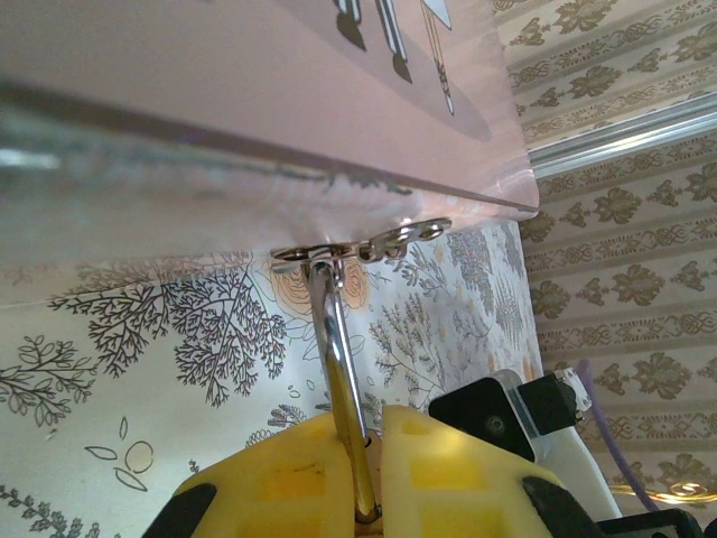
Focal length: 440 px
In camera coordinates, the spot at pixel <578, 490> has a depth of 18.0 centimeters.
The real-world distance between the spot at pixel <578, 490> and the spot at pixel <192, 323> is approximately 16.8 centimeters.
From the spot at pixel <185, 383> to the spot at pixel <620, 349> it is 72.6 centimeters.
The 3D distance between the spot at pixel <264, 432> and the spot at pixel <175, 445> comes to 3.5 centimeters.
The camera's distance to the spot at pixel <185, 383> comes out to 12.0 centimeters.
